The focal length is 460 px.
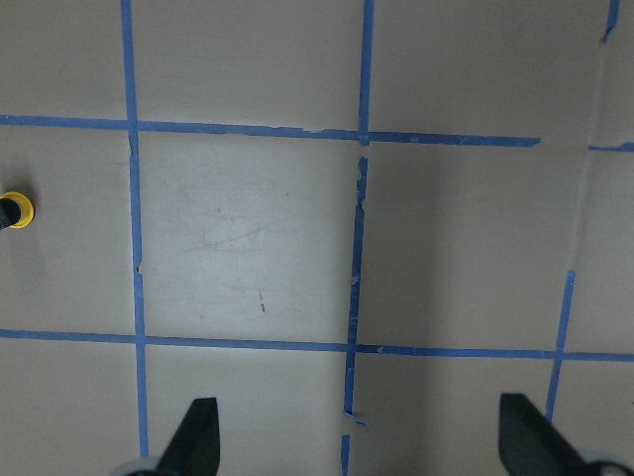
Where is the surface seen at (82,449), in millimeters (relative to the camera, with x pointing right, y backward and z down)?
(-292, -559, 260)

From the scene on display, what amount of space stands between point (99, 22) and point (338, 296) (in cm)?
37.4

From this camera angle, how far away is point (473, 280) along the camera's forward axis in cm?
51.6

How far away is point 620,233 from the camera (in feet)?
1.660

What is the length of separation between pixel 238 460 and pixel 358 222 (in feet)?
1.084

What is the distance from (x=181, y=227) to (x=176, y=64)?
168mm

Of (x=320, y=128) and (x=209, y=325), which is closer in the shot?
(x=320, y=128)

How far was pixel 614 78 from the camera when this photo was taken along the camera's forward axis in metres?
0.470

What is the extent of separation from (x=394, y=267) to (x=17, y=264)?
16.49 inches

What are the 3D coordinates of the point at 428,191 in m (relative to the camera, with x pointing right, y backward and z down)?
(0.115, -0.493, -0.049)

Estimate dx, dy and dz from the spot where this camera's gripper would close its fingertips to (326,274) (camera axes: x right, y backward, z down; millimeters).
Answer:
(-6, -352, -17)

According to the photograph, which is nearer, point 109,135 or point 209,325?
point 109,135

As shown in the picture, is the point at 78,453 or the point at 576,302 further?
the point at 78,453

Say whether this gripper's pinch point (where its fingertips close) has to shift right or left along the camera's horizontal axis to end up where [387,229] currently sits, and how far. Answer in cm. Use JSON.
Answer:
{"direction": "right", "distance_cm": 6.1}

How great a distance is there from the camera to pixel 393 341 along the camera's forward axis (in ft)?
1.742

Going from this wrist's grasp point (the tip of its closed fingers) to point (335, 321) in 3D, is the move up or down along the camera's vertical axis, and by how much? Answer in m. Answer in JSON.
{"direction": "down", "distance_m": 0.038}

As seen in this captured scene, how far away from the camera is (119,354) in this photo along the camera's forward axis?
20.91 inches

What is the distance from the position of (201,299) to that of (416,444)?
315 millimetres

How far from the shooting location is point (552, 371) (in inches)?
21.35

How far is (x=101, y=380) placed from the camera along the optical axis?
538 millimetres

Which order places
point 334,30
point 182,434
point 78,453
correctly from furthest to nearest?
point 78,453
point 334,30
point 182,434

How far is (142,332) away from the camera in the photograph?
52.6 centimetres

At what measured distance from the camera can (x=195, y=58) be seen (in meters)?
0.461

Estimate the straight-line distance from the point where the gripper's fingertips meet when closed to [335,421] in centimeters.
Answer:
42.6

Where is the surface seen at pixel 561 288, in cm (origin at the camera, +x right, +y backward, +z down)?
(27.2, -51.9, 5.8)

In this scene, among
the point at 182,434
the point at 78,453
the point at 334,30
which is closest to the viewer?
the point at 182,434

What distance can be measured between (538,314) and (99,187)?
0.508 m
